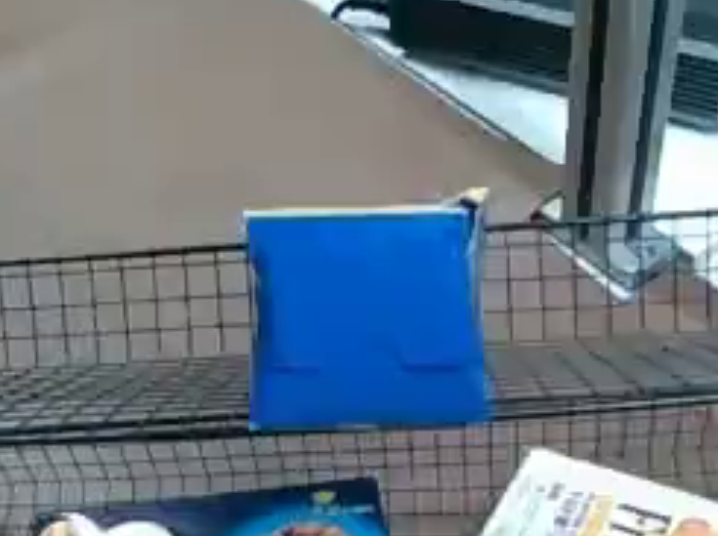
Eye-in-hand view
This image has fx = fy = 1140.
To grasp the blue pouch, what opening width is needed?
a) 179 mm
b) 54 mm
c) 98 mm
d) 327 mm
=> b)
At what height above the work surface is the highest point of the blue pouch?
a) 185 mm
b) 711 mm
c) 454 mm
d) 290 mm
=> d)
